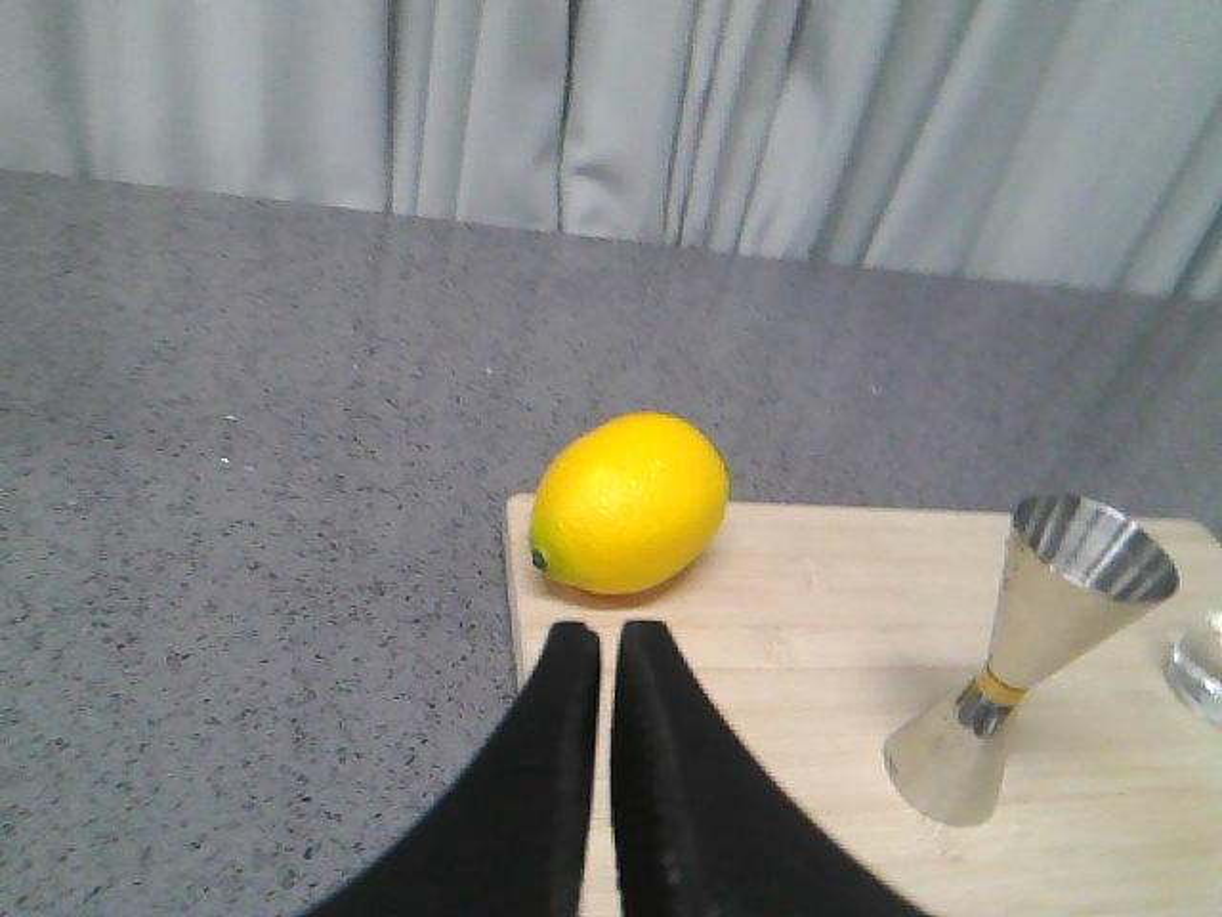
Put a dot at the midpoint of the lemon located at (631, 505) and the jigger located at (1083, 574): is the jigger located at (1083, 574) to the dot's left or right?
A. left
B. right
B.
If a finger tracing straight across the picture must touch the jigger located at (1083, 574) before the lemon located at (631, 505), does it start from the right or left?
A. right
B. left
A.
